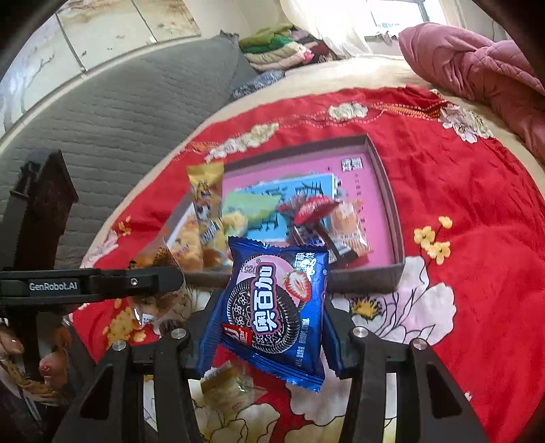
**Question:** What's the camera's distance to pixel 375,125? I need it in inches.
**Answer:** Roughly 12.3 in from the viewpoint.

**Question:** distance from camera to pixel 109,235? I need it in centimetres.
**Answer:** I'd estimate 42.5 cm.

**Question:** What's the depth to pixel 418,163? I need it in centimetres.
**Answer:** 20.6 cm, roughly.

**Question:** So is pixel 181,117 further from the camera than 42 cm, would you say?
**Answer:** yes

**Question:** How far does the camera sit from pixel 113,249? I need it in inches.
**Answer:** It's roughly 14.9 in from the lens.

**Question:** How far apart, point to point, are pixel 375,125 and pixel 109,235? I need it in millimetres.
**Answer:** approx 653 mm

